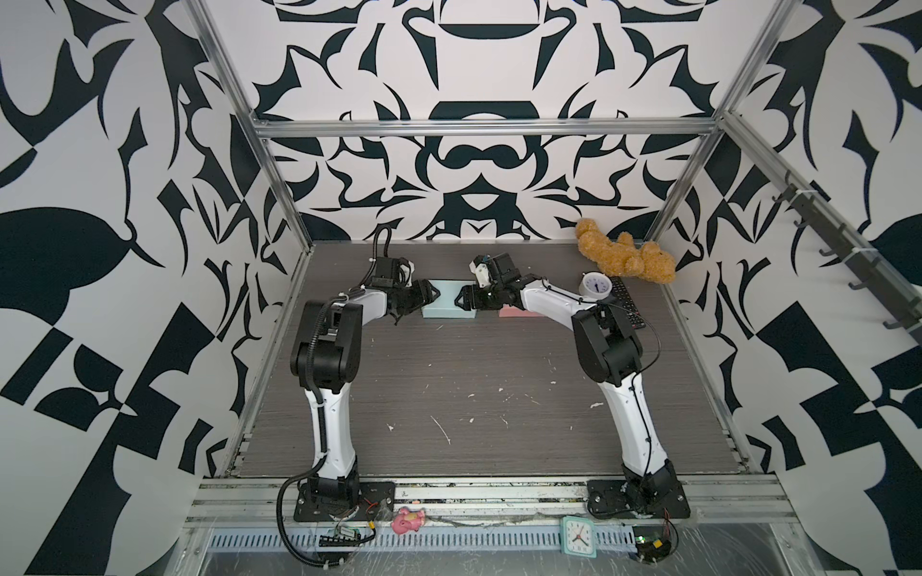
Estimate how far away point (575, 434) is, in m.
0.853
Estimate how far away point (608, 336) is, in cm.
65.3
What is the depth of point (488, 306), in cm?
95.5
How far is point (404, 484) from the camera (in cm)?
78.3
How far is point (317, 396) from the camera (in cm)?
58.0
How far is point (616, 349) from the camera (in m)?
0.621
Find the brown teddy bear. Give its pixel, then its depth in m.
(621, 257), 1.088 m
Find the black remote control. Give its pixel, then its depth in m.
(633, 319), 1.036 m
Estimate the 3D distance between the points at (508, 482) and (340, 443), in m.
0.385
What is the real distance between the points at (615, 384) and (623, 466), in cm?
19.5
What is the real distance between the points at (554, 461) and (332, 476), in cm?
47.1
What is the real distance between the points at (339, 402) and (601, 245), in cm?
82.3
